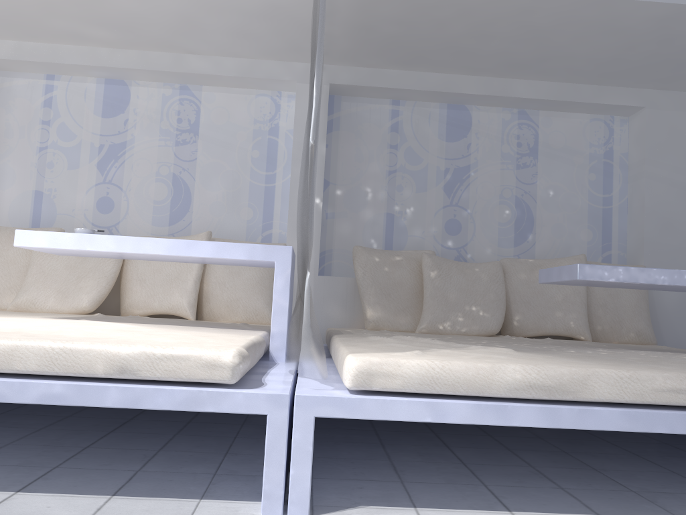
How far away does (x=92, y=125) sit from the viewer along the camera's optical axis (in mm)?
3748

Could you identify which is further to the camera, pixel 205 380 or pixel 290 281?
pixel 290 281

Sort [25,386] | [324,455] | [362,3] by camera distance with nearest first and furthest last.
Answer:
[25,386]
[324,455]
[362,3]

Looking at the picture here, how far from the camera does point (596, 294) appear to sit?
3483mm

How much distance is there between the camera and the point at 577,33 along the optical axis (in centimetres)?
308

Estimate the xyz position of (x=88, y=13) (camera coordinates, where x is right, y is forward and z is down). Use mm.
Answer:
(-1353, 3162, -1296)

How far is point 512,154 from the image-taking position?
3880mm

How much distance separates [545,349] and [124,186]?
2.71 meters

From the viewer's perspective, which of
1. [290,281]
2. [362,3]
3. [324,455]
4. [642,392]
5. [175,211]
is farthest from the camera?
[175,211]

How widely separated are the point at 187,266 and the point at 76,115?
4.30 feet

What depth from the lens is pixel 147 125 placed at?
3.77 metres

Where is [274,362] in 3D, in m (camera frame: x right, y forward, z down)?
(-0.26, 2.26, 0.40)

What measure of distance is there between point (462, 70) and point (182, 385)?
280 cm

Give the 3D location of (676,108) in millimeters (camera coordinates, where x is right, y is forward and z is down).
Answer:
(2108, 3757, -943)

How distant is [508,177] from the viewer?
152 inches

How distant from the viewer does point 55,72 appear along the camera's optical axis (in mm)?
3726

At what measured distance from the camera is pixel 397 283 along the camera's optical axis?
11.4ft

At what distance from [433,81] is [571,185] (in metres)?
1.14

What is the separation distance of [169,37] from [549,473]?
116 inches

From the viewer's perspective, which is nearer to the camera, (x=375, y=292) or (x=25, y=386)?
(x=25, y=386)

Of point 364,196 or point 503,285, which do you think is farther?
point 364,196

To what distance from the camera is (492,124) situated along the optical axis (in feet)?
12.8

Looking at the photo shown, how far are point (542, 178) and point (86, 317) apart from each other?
2.86 metres
